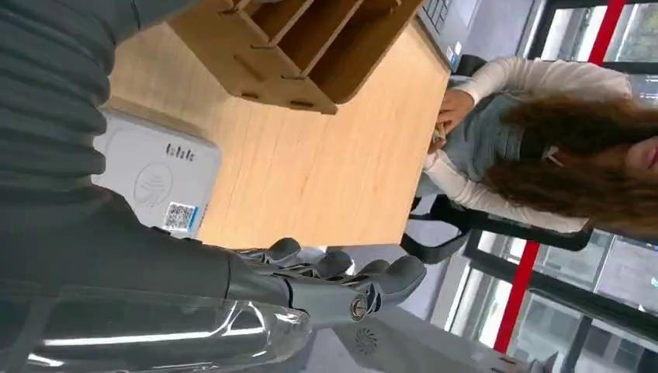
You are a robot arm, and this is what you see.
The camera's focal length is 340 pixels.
Camera-to-sensor @ <150, 183> range? Round it. The range from the camera to the sensor @ <150, 183> is 10 inches.
What's the as-the-crow-flies distance from the surface at <499, 155> to the sensor @ <150, 183>? Round it. The surface at <499, 155> and the sensor @ <150, 183> sit about 32 inches from each other.
Depth reading at the surface at <243, 137>? Round it. The depth of the surface at <243, 137> is 13 inches.
Checking: how far is the surface at <486, 193> from my camera right now? Round it. The z-distance from the camera to the surface at <486, 193> is 35 inches.
The surface at <434, 350> is how far from the camera? Round it. The surface at <434, 350> is at a depth of 41 inches.
Report the depth value at the surface at <325, 152>. Round it. The z-distance from the camera to the surface at <325, 152> is 17 inches.
